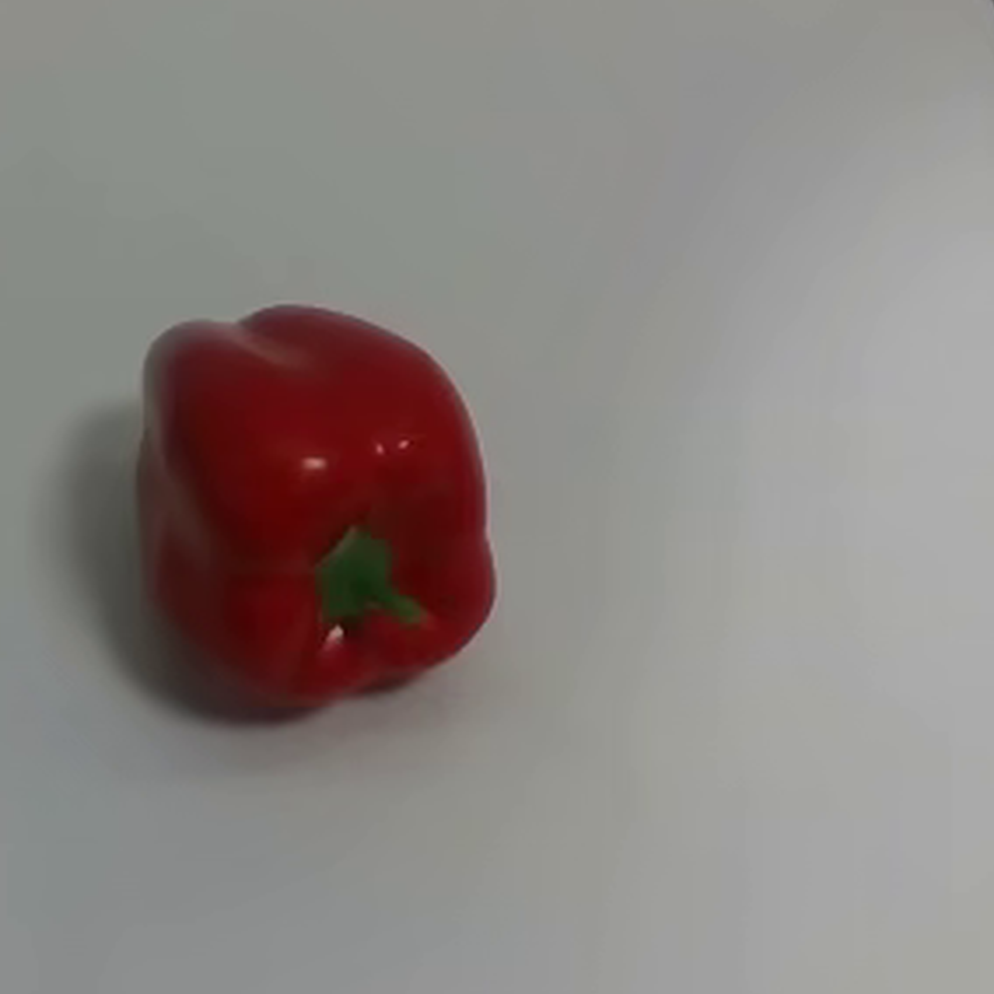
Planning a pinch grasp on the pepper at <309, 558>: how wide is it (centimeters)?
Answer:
Edge to edge, the pepper at <309, 558> spans 7.3 centimeters.
